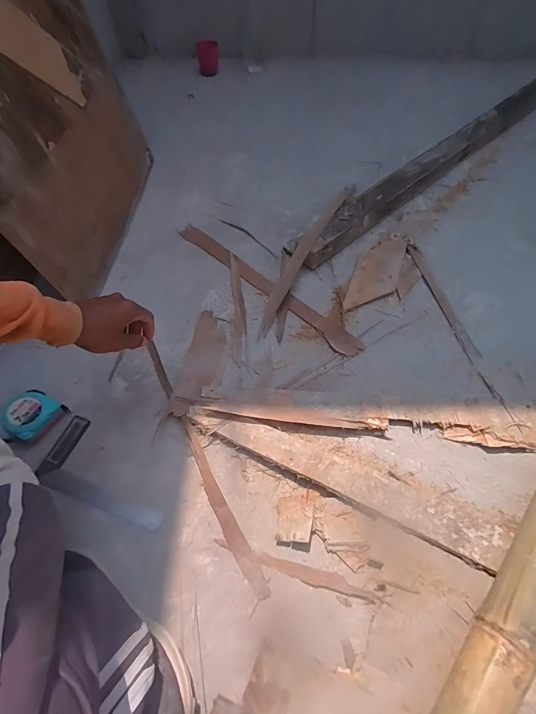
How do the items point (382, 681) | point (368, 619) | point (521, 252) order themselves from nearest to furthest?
point (382, 681)
point (368, 619)
point (521, 252)

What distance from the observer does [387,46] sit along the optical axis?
4.480 ft

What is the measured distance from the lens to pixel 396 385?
0.67 metres

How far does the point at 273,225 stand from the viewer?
0.88 meters

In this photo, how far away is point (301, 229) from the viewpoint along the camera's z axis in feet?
2.86

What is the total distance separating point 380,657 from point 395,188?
0.93m

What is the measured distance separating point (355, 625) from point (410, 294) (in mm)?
604

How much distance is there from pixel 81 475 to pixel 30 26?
778mm

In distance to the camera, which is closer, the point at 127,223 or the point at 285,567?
the point at 285,567

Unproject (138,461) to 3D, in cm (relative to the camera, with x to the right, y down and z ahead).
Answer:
(-21.1, 17.0, 58.4)

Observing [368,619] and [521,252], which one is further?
[521,252]

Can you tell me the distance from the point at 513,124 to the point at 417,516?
1270 millimetres

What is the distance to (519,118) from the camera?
1146mm

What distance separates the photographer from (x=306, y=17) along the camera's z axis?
1.33 m

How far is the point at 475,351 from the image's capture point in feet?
2.31

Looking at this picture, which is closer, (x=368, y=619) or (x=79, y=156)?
(x=368, y=619)

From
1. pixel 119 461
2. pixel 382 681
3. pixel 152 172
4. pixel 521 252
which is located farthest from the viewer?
pixel 152 172

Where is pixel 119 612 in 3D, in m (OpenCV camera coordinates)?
(-0.171, 0.295, 0.413)

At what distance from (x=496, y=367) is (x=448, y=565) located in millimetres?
377

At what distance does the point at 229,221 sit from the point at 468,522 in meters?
0.80

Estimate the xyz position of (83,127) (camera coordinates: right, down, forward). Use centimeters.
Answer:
(-38.4, -47.8, 74.4)

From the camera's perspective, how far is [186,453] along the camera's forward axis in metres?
0.59

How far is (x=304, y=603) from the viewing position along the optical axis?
0.49 m
